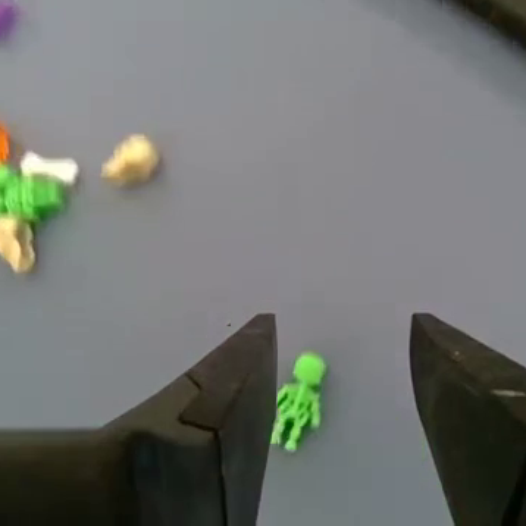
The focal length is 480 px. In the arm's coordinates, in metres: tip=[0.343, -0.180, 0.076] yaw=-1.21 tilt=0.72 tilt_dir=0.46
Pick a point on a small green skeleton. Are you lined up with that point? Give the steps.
Small green skeleton: pixel (300, 397)
Where the gripper would land if lowered vertically: (344, 378)
Offset right in the image ≈ -0.016 m
Offset up in the image ≈ -0.008 m
Image right, in the arm's axes = (cos(yaw), sin(yaw)) = (cos(-1.21), sin(-1.21)) = (0.353, -0.936)
Image up, in the arm's axes = (-sin(yaw), cos(yaw)) = (0.936, 0.353)
Move = offset right × image right + offset up × image up = -0.016 × (0.353, -0.936) + (-0.008) × (0.936, 0.353) = (-0.013, 0.012) m
Target = tip + move = (0.343, -0.180) + (-0.013, 0.012) = (0.330, -0.168) m
Distance to move = √((-0.013)² + 0.012²) = 0.018 m
Lined up (within 0.02 m)? 0.018 < 0.02, so yes
